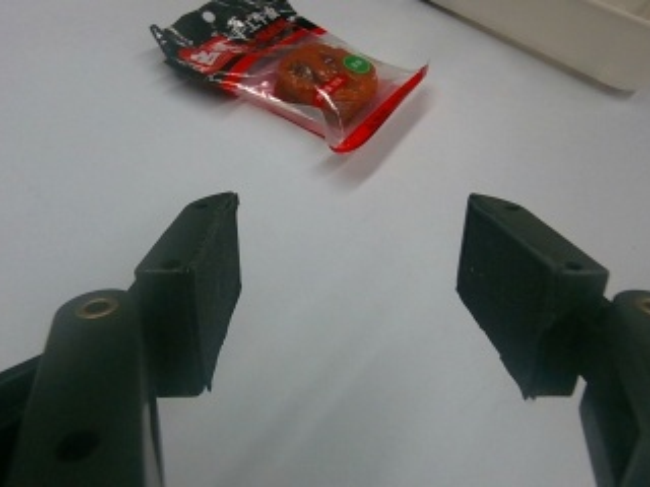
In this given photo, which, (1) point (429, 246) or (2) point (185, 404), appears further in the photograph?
(1) point (429, 246)

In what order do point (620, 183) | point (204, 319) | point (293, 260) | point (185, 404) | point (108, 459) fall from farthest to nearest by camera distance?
1. point (620, 183)
2. point (293, 260)
3. point (185, 404)
4. point (204, 319)
5. point (108, 459)

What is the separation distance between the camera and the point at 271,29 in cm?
29.9

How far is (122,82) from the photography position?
0.843 ft

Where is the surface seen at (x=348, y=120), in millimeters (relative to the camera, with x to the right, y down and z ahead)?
(13, -67, 240)

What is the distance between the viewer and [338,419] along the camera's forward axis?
157 mm

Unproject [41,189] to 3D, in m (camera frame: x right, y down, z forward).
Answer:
(-0.130, -0.025, 0.200)

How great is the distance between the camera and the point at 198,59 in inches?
10.40

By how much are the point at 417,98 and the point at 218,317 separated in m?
0.244

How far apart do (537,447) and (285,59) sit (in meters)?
0.232

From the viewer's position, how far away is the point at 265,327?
0.175m

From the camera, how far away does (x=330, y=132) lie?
0.766ft

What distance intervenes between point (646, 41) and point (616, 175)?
102 mm

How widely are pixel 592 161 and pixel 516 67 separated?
0.343ft

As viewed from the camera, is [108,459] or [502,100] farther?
[502,100]

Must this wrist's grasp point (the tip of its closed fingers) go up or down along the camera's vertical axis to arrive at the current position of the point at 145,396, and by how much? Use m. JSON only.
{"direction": "down", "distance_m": 0.025}

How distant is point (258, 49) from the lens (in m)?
0.275

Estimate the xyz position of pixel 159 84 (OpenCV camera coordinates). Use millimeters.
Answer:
(-98, -94, 260)

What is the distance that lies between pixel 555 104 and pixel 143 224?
28.5 cm

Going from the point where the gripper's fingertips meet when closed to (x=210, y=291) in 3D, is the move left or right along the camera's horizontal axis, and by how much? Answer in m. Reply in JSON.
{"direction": "left", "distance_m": 0.027}

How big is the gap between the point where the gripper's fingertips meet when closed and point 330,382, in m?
0.081

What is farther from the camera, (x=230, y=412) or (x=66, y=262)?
(x=66, y=262)

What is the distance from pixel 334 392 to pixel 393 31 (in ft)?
0.952

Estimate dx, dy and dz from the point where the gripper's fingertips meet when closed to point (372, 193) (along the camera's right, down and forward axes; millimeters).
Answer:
(20, -21, 122)

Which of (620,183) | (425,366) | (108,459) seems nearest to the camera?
(108,459)

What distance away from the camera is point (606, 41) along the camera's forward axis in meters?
0.308

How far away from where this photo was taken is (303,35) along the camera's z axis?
297 millimetres
